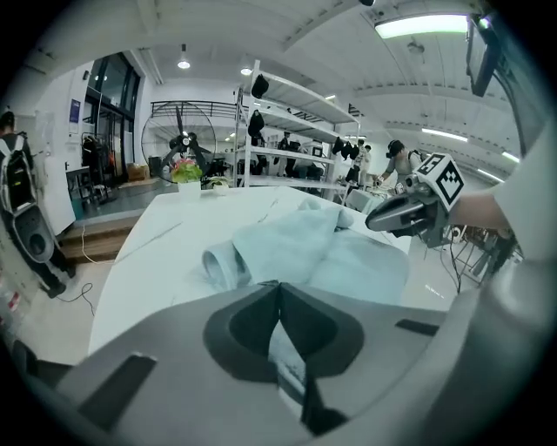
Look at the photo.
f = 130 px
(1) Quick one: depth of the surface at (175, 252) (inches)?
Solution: 7.1 in.
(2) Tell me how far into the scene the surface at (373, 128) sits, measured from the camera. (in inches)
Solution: 145.3 in.
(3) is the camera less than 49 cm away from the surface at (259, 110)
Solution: No.
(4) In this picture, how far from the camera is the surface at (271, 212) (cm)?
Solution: 38.1 cm.
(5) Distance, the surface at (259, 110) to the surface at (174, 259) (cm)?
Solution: 149.3 cm.
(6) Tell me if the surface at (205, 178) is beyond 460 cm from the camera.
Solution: No.
